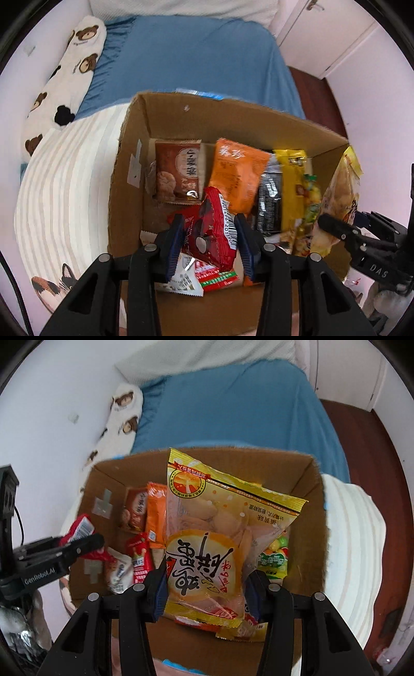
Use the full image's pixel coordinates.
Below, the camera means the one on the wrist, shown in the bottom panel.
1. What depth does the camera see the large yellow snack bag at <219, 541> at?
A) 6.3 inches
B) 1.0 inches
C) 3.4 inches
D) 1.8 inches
C)
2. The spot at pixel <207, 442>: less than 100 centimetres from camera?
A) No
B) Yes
B)
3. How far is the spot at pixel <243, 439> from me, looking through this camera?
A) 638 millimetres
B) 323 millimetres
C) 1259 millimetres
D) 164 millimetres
A)
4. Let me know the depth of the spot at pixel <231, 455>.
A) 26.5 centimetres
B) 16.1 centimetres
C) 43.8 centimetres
B)
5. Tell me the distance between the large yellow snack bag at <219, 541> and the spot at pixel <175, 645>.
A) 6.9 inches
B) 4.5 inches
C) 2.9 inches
A)
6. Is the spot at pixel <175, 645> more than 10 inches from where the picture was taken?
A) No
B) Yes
A)
